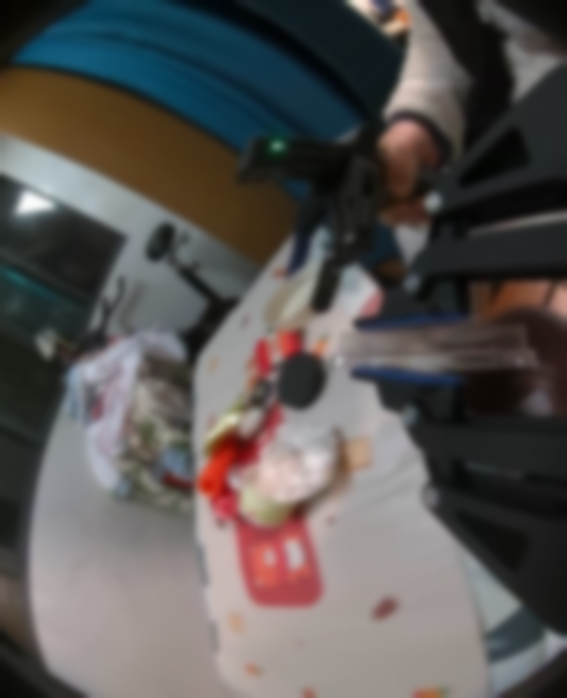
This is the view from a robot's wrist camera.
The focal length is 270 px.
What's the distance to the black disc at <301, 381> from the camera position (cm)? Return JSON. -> {"answer_cm": 40.3}
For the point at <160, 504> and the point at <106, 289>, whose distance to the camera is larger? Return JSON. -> {"answer": "point at <106, 289>"}
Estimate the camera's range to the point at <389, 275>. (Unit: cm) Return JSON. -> {"answer_cm": 105.0}
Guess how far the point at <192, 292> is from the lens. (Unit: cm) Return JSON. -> {"answer_cm": 150.1}
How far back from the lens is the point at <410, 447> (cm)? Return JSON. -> {"answer_cm": 25.7}
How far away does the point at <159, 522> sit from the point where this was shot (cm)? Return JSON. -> {"answer_cm": 96.5}
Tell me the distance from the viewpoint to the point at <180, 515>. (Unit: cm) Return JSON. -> {"answer_cm": 107.5}
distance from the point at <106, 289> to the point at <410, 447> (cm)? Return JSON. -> {"answer_cm": 168.8}
